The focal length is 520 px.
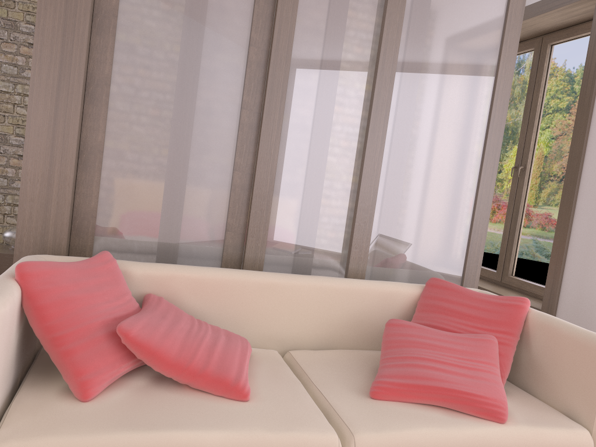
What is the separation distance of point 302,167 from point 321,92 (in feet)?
1.25

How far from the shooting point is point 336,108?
8.52 feet

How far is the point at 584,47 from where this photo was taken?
4.14m

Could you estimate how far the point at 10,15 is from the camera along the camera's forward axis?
14.9 ft

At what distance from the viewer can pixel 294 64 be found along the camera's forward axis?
2.51m

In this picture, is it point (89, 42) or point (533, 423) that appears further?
point (89, 42)

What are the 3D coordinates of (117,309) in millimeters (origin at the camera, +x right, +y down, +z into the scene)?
(-644, 308, 1840)

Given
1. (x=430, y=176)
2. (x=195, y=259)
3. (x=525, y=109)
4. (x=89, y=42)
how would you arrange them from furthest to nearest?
(x=525, y=109) → (x=430, y=176) → (x=195, y=259) → (x=89, y=42)

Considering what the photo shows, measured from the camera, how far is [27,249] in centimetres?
219

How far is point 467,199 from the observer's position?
9.28ft

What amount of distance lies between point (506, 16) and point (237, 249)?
6.21 ft

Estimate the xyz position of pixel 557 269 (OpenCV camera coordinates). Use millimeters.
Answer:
(1862, 328, 3706)

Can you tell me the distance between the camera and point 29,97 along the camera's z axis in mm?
2128

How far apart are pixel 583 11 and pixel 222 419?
4061 mm

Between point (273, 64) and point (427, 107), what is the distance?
84 cm

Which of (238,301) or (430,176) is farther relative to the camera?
(430,176)

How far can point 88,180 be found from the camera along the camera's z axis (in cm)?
233

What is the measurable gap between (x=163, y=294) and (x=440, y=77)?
1.76 m

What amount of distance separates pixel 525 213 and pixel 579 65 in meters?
1.28

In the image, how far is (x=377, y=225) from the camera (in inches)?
106

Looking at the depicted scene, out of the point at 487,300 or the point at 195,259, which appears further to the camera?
the point at 195,259

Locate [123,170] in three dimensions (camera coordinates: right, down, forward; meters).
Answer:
(-0.80, -0.25, 2.38)

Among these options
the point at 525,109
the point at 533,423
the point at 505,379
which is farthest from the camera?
the point at 525,109
